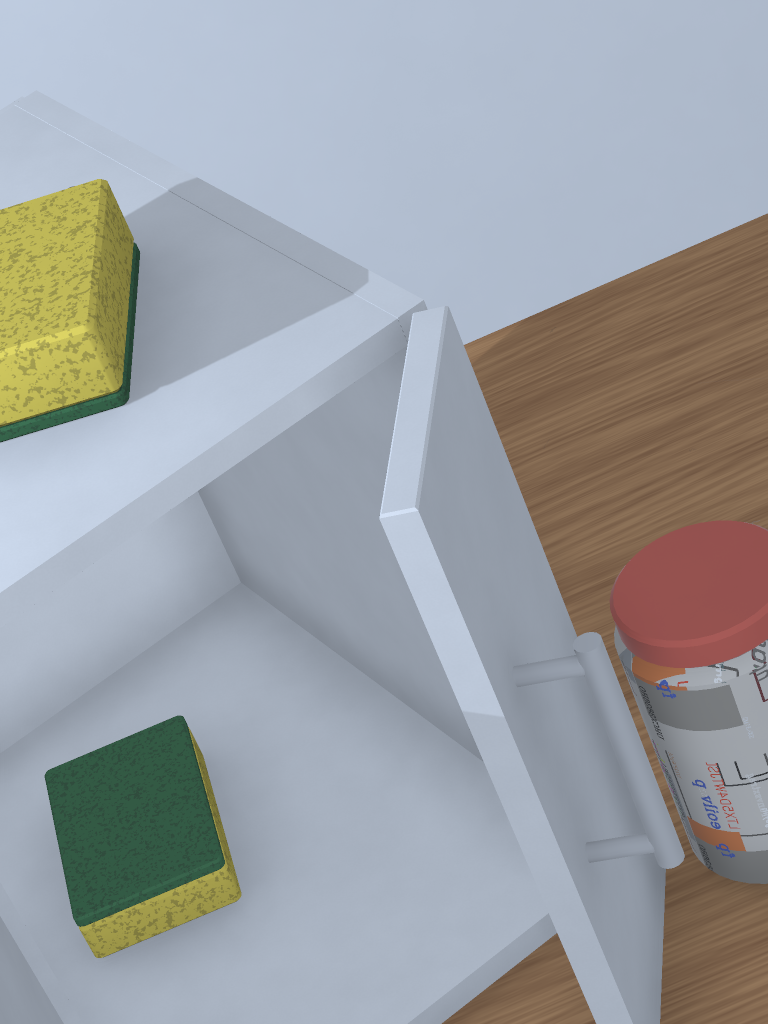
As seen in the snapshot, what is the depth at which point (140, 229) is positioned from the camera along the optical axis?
119.3 cm

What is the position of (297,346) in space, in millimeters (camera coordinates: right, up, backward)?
(-32, 62, -1084)

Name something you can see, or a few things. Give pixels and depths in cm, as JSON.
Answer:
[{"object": "sponge", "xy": [140, 837], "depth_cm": 131.6}]

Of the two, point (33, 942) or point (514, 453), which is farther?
point (514, 453)

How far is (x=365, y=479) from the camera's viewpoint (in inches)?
48.05

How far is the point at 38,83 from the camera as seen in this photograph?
164.4 cm

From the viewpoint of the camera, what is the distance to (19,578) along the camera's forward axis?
1027 millimetres

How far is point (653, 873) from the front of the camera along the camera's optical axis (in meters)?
1.22

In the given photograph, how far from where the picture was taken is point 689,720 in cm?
116.2

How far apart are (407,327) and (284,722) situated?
35.8 centimetres

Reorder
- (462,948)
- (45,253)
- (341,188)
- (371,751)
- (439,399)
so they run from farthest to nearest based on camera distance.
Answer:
(341,188) → (371,751) → (462,948) → (45,253) → (439,399)

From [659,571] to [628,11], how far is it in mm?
619

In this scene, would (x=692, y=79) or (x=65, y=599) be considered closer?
(x=65, y=599)

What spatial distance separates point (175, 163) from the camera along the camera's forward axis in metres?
1.69

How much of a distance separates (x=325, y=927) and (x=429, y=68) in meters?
0.61

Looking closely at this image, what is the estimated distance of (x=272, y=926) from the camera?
1.28 meters

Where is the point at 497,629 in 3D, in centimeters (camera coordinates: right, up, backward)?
(4.1, -4.2, -105.1)

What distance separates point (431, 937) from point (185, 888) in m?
0.12
